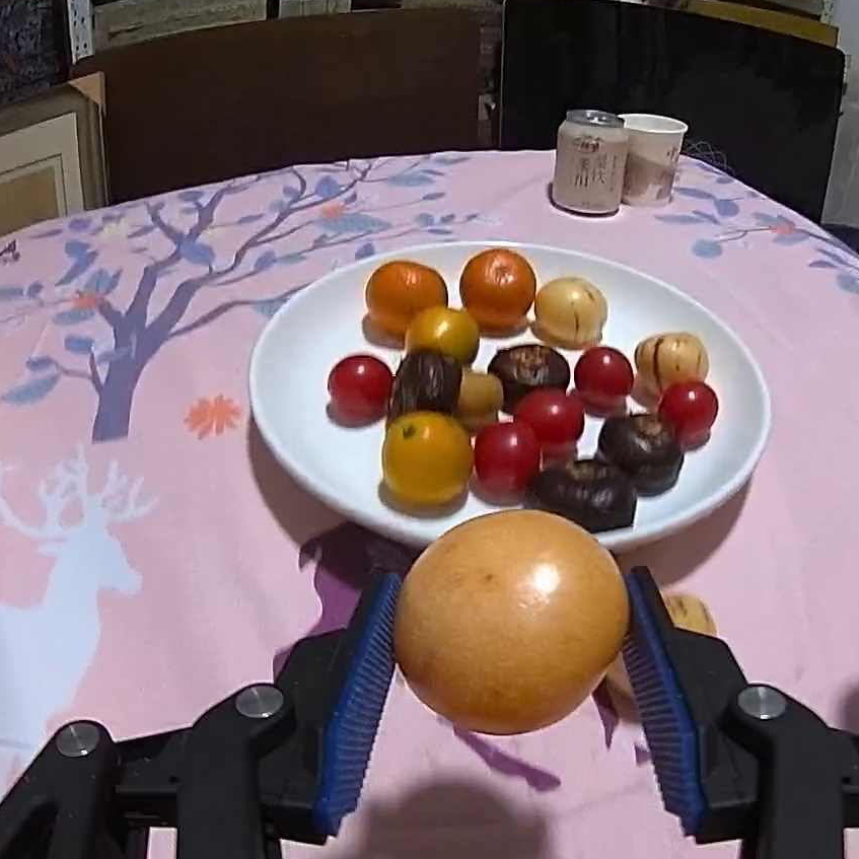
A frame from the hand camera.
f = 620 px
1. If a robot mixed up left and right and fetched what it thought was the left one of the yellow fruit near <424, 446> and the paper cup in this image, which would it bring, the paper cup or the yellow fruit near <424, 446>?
the paper cup
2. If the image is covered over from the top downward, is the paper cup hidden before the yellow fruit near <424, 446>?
yes
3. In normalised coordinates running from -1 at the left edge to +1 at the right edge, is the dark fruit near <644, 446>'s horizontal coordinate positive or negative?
positive
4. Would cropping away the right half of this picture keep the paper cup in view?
no
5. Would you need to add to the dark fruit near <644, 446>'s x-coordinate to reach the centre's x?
no
